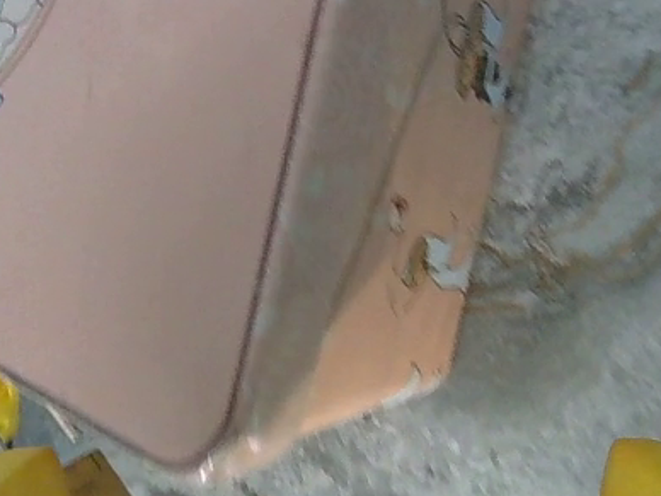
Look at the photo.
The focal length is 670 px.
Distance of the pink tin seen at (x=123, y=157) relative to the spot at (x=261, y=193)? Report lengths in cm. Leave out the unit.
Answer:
3.3
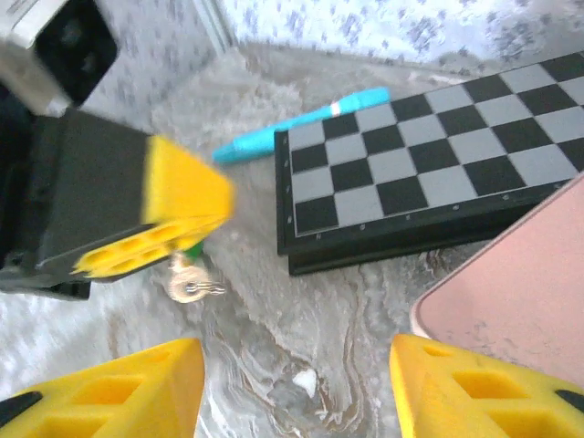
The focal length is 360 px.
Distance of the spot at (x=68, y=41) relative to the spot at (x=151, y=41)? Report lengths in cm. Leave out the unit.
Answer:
58.8
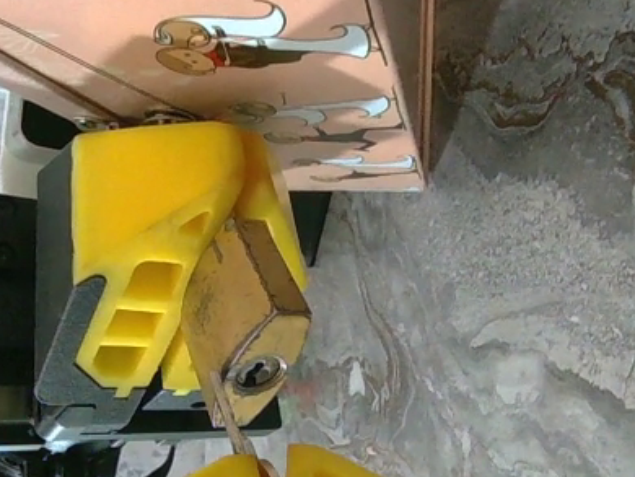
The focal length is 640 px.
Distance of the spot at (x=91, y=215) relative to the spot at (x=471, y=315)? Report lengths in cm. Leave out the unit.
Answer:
14.5
